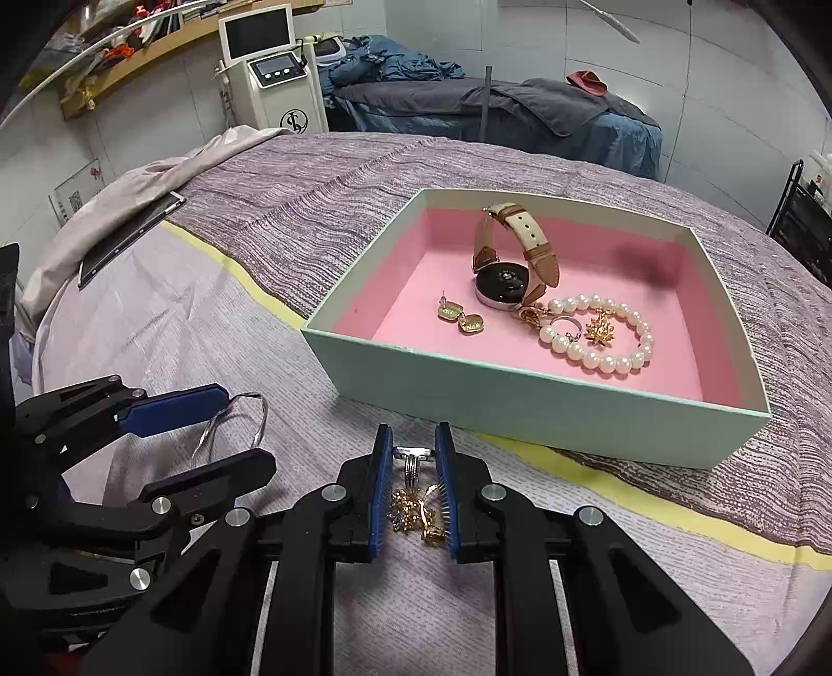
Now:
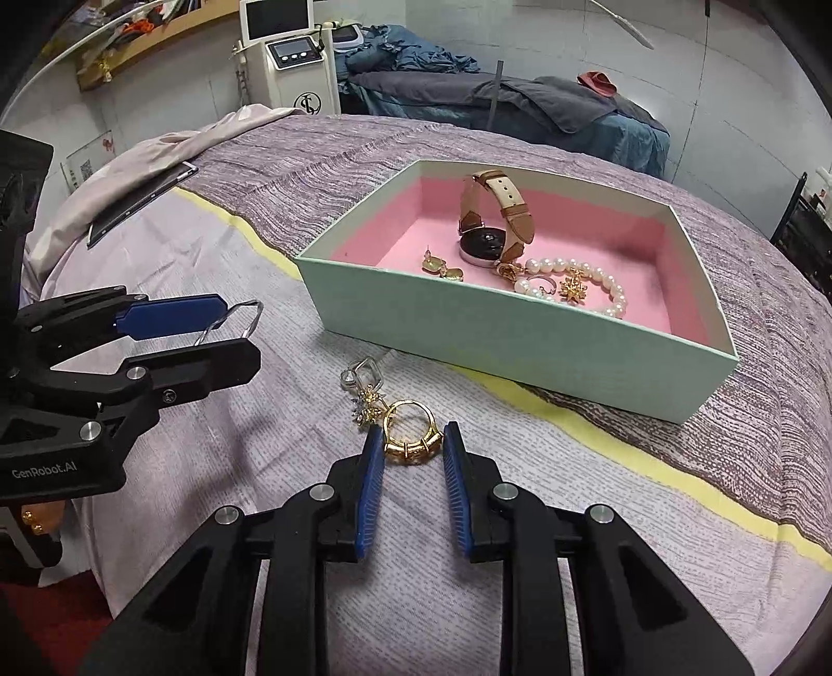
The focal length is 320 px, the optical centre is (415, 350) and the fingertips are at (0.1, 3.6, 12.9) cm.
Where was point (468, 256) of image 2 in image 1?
[485, 298]
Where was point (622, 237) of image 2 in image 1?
[642, 262]
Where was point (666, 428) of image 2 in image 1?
[696, 475]
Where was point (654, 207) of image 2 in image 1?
[674, 229]
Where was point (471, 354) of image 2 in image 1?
[502, 422]
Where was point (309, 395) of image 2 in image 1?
[332, 475]
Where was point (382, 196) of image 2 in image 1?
[388, 237]
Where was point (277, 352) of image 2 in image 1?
[291, 425]
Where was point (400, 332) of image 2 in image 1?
[426, 404]
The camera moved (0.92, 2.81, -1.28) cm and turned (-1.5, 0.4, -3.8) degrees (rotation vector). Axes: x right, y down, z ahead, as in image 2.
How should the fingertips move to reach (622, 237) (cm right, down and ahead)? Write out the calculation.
In image 1: (642, 262)
Lens distortion: too large to triangulate
Depth: about 19.0 cm
Right of the camera: about 15.3 cm
Down from the camera: about -8.4 cm
Offset = (right, down, depth) - fingertips = (15.3, -8.4, 19.0) - (0.1, 3.6, 12.9) = (15.2, -12.0, 6.1) cm
Would closing now pinch that exact spot? no
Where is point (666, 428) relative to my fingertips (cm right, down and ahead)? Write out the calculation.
In image 1: (696, 475)
Lens distortion: too large to triangulate
Depth: about 11.2 cm
Right of the camera: about 11.7 cm
Down from the camera: about 3.6 cm
Offset = (right, down, depth) - fingertips = (11.7, 3.6, 11.2) - (0.1, 3.6, 12.9) = (11.6, 0.0, -1.7) cm
Would closing now pinch that exact spot? no
